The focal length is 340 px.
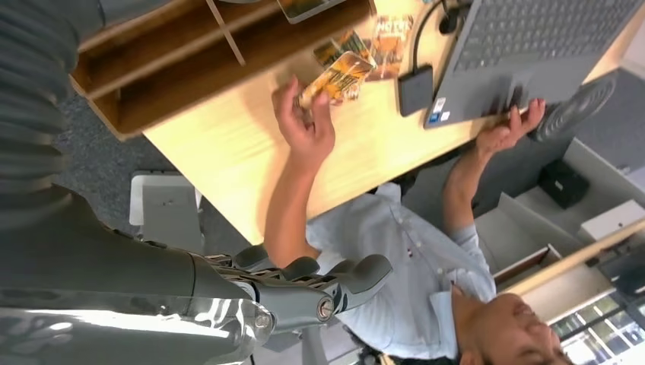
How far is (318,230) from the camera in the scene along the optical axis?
2.390 feet

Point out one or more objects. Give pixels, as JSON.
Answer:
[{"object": "card", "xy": [335, 75]}]

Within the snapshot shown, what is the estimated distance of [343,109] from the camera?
0.469 meters

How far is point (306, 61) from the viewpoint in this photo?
1.283 ft
